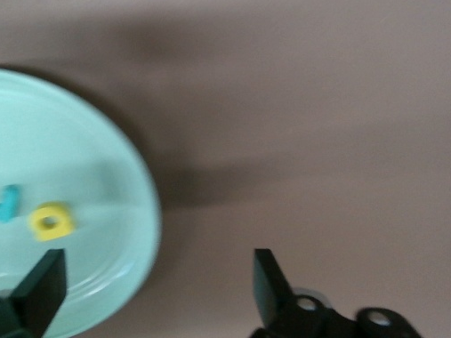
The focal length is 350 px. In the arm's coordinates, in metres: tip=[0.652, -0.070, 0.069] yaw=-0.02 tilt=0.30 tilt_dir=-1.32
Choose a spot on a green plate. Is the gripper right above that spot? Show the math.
Green plate: pixel (118, 169)
Where the gripper would land: (157, 179)
Offset right in the picture ~ -0.023 m
Offset up in the picture ~ 0.017 m
Picture right, in the arm's axes = (cos(yaw), sin(yaw)) = (cos(-0.02), sin(-0.02)) = (1.000, -0.020)
Picture up, in the arm's axes = (-sin(yaw), cos(yaw)) = (0.020, 1.000)
Move = offset right * picture right + offset up * picture up = -0.023 * (1.000, -0.020) + 0.017 * (0.020, 1.000) = (-0.023, 0.017) m
New position = tip + move = (0.652, -0.070) + (-0.023, 0.017) = (0.629, -0.053) m
Length of the move = sqrt((-0.023)**2 + 0.017**2) = 0.029 m
Lined up (within 0.02 m)? 0.029 >= 0.02, so no
